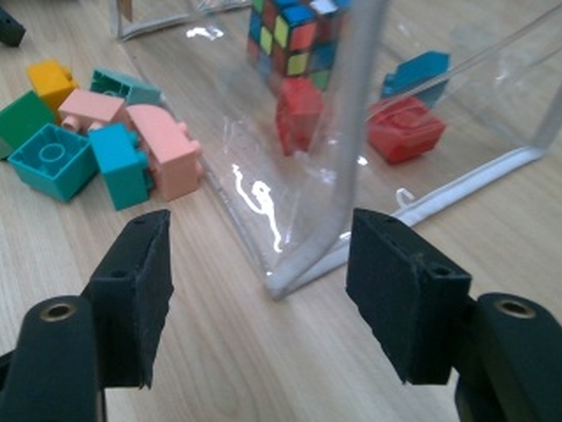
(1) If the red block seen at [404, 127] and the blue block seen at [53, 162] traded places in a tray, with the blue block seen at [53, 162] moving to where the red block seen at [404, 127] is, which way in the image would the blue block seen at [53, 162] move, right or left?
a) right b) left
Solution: a) right
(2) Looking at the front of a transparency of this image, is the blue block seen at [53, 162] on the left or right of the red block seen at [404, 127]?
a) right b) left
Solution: b) left
